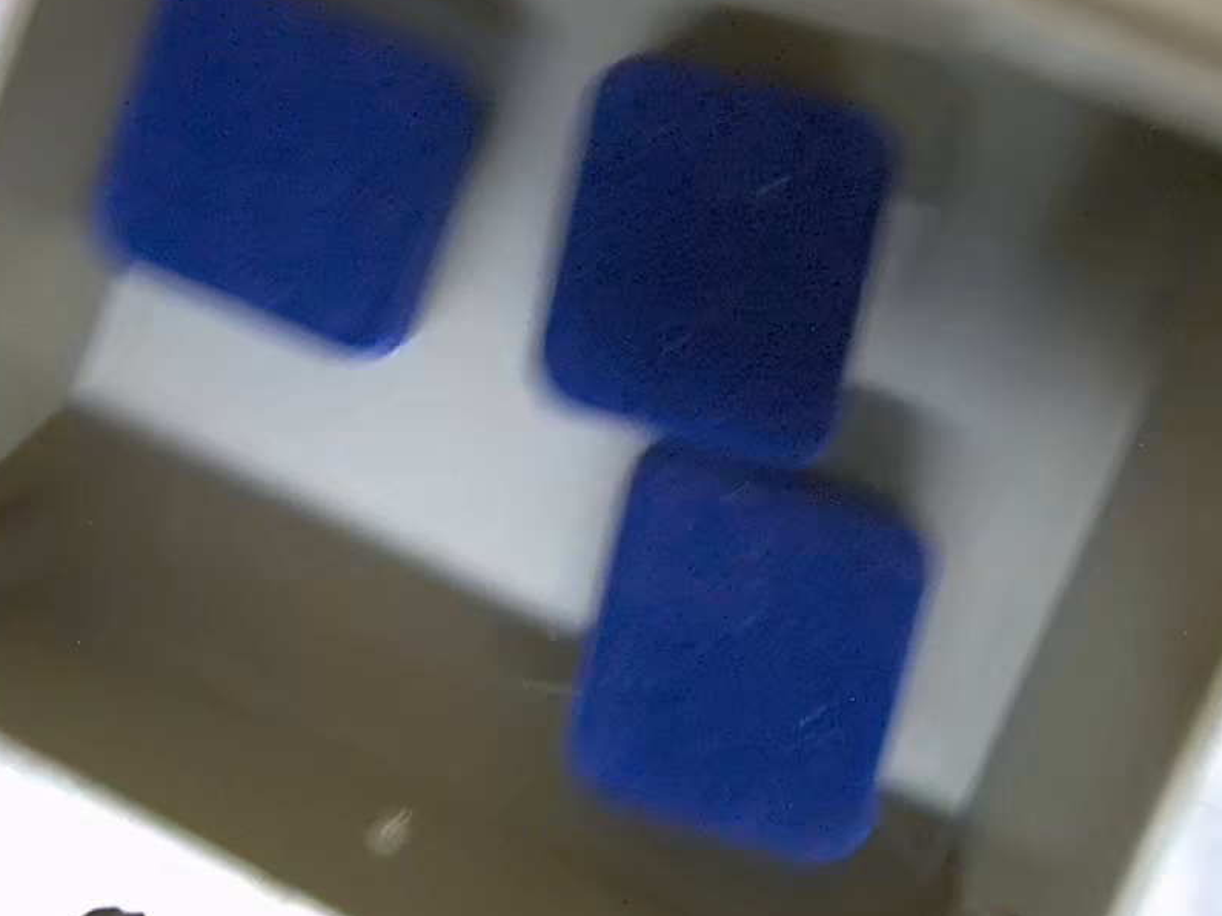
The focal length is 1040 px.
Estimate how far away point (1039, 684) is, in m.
0.188
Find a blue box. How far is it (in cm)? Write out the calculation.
Position in the image: (769, 578)
Endpoints: (598, 619), (898, 693)
Span in pixels = sqrt((898 - 598)**2 + (693 - 619)**2) = 309 px
Real span ~ 5.1 cm
Distance from the camera = focal length * real span / span in pixels = 1040 * 5.1 / 309 = 17.2 cm
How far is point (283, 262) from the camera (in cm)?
17.7
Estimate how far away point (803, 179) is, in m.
0.171
